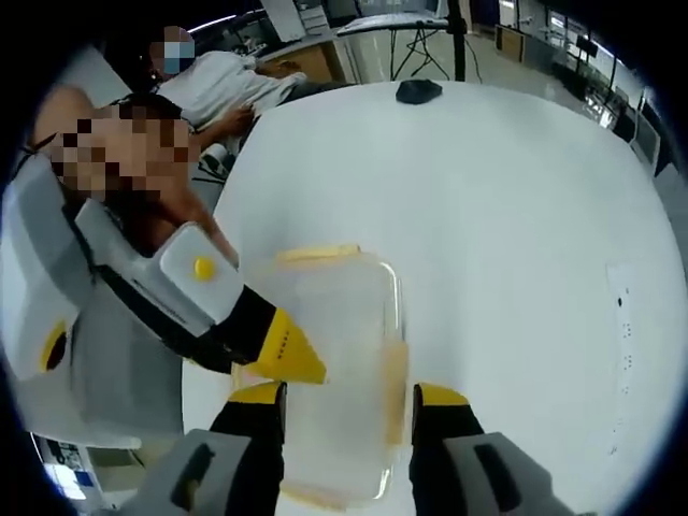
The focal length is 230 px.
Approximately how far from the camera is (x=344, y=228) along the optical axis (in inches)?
9.44

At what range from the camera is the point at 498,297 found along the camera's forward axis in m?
0.175

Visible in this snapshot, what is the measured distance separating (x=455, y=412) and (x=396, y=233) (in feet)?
0.591

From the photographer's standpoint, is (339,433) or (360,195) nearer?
(339,433)

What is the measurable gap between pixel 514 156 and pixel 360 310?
0.302 metres

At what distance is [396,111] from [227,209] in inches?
12.61

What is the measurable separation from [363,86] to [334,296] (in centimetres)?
45.6

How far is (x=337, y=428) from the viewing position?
0.560 feet

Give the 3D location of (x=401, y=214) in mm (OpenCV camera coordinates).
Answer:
(60, -64, 229)

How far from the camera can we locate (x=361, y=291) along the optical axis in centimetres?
21.1

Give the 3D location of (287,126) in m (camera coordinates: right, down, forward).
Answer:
(-0.111, -0.286, 0.359)

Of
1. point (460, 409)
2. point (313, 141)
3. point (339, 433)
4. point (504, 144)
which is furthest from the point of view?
point (313, 141)

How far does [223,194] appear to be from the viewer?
12.94 inches

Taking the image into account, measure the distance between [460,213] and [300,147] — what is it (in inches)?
10.22

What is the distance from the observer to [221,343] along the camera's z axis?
0.221 feet

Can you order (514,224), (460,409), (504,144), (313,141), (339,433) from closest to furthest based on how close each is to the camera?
(460,409), (339,433), (514,224), (504,144), (313,141)

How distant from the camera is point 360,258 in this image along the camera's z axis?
223mm

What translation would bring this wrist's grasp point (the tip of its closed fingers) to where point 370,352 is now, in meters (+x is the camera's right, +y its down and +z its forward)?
(0.011, 0.013, 0.062)

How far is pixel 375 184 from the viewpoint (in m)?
0.251

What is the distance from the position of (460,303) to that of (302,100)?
514 millimetres

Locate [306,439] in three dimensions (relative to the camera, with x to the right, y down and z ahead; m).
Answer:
(-0.036, 0.157, 0.172)

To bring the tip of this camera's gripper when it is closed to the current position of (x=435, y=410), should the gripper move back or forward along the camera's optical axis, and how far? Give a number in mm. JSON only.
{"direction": "back", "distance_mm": 53}

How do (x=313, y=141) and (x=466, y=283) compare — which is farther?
(x=313, y=141)

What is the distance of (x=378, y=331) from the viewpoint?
194mm

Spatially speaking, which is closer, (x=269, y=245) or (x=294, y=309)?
(x=294, y=309)

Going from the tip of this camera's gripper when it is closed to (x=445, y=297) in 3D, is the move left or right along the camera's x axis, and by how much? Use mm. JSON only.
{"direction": "right", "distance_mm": 79}

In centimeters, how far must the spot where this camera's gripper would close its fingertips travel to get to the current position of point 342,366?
7.0
